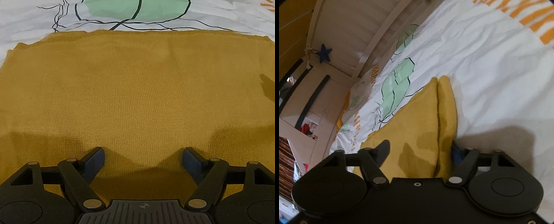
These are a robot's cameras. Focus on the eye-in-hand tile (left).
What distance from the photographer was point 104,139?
0.147 metres

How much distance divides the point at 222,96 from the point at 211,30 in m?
0.126

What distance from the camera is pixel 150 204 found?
0.062 meters

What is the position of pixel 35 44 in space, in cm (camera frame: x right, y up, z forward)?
(-15.3, 9.9, 21.9)

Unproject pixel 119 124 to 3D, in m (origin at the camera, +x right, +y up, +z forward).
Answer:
(-0.015, -0.011, 0.154)

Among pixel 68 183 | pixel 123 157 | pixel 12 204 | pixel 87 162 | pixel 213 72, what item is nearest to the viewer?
pixel 12 204

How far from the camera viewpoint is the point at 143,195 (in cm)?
12.2

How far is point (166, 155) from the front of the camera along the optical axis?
13.9 cm

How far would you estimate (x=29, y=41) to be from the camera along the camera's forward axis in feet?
0.787

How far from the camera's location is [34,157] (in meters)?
0.135

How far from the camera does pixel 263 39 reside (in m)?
0.221

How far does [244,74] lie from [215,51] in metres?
0.049

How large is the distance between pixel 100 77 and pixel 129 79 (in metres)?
0.032

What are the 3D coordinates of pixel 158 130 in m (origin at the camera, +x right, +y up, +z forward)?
(0.018, -0.016, 0.151)

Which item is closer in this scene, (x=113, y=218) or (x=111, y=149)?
(x=113, y=218)

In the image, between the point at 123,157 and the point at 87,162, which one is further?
the point at 123,157

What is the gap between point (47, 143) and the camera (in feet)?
0.468

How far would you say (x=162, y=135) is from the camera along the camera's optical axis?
0.148 meters

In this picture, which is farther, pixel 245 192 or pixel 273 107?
pixel 273 107

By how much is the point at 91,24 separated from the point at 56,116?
0.590ft

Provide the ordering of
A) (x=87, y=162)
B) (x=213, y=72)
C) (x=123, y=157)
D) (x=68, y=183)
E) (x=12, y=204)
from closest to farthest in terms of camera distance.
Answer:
(x=12, y=204) → (x=68, y=183) → (x=87, y=162) → (x=123, y=157) → (x=213, y=72)

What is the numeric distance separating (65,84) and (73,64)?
2.9 cm
